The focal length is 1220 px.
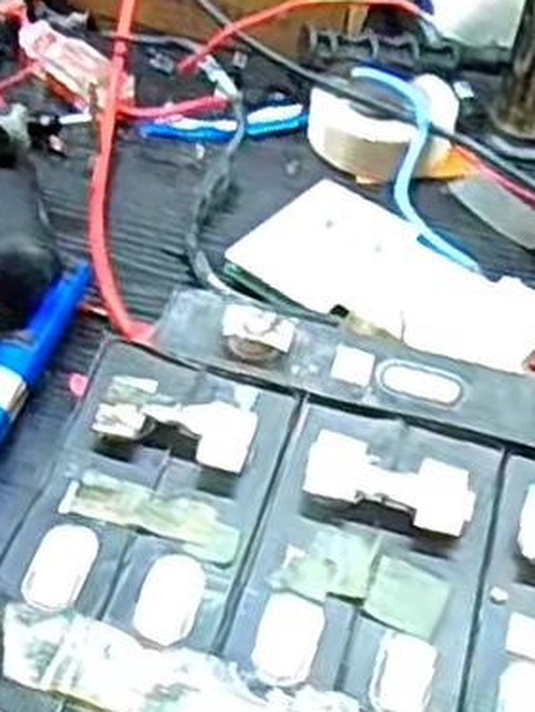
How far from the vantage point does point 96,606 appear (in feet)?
0.92

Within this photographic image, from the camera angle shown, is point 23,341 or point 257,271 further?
point 257,271

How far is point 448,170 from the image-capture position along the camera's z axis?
56.5 centimetres

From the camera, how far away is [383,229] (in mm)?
512

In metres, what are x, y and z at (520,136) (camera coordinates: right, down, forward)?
(0.121, -0.105, 0.591)

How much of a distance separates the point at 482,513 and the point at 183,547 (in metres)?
0.08

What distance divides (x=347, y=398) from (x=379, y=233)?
18.6 cm

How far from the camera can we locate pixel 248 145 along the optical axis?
0.57 m

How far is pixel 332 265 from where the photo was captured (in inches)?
19.47

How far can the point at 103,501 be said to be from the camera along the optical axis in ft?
0.99

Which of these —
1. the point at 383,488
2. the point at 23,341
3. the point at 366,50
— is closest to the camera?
the point at 383,488

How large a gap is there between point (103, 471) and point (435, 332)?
0.20 m

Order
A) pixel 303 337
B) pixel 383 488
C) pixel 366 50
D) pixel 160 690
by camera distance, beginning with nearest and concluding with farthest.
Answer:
pixel 160 690 → pixel 383 488 → pixel 303 337 → pixel 366 50

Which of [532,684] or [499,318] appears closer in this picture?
[532,684]

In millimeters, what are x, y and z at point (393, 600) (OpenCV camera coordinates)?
(30, 58, 293)

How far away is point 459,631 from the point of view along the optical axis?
11.40 inches

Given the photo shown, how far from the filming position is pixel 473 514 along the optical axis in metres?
0.31

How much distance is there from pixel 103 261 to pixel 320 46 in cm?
15.7

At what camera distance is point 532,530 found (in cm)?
30.5

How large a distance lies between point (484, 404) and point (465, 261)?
7.04 inches

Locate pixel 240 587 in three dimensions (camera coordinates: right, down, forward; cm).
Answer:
(-0.6, 5.5, 29.1)

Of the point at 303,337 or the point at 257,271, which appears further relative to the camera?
the point at 257,271

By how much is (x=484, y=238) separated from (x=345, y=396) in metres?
0.22
